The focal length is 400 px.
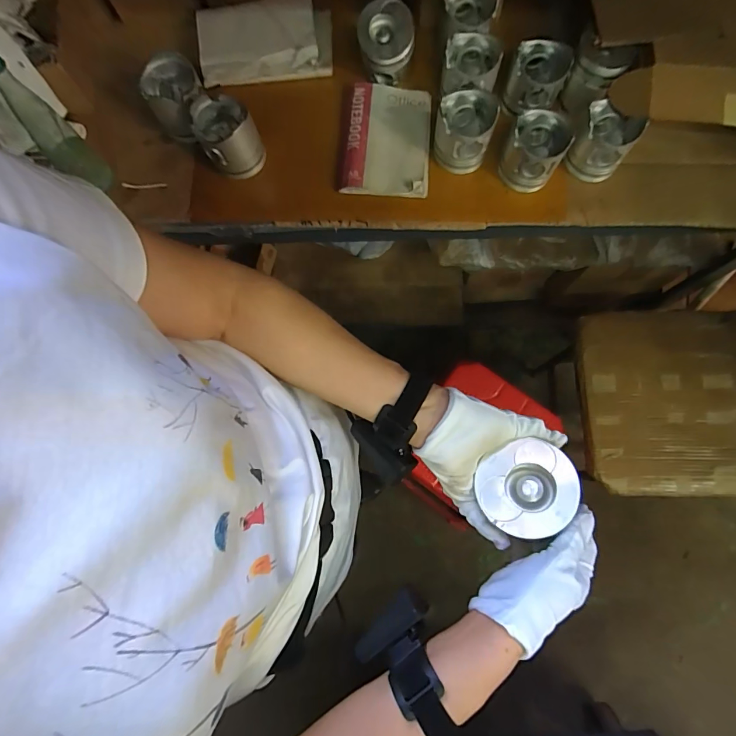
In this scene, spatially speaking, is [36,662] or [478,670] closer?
[36,662]

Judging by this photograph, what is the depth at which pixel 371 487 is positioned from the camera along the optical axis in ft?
3.884

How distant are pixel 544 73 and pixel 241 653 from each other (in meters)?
0.854

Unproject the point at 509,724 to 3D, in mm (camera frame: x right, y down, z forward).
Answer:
(370, 927, 1018)

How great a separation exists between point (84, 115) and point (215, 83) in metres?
0.223

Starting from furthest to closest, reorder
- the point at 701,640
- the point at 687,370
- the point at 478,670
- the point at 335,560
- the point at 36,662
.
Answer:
1. the point at 701,640
2. the point at 687,370
3. the point at 335,560
4. the point at 478,670
5. the point at 36,662

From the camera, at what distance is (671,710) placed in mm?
1004

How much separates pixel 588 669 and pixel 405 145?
1.414m

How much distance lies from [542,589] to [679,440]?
0.672 meters

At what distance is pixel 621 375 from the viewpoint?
79.8 cm

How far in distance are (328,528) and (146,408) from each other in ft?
0.727

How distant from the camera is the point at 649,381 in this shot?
798 millimetres

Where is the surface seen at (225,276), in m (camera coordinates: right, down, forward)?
(-0.112, -0.072, 0.329)

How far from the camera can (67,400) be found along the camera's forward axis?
0.535 ft

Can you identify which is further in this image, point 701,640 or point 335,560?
point 701,640

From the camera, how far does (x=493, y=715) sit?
3.460 ft

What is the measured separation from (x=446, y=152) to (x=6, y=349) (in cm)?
65.0

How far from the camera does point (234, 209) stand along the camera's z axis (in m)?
0.685

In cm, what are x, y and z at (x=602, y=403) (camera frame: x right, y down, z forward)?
(47.7, 7.2, 79.3)

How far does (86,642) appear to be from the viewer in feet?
0.516

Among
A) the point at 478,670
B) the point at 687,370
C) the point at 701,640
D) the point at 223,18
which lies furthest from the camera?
the point at 701,640

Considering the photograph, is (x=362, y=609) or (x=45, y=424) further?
(x=362, y=609)

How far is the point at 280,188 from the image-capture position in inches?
27.39
